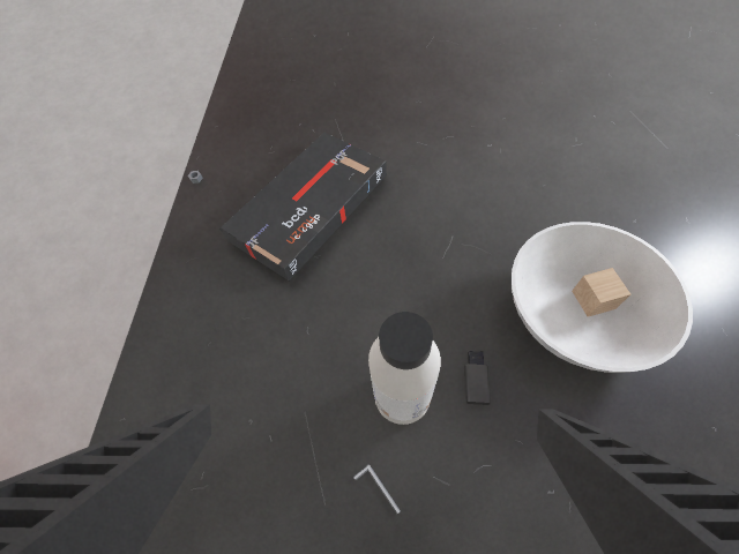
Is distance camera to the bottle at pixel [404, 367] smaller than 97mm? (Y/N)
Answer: N
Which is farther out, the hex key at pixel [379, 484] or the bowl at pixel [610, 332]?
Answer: Looks like the bowl.
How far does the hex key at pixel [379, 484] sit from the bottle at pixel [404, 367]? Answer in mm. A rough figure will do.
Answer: Close to 126mm.
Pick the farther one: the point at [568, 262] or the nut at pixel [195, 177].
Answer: The nut at pixel [195, 177], I'd say.
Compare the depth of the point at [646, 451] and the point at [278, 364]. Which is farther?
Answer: The point at [278, 364] is deeper.
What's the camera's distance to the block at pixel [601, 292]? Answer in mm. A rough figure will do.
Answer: It's about 337mm away.
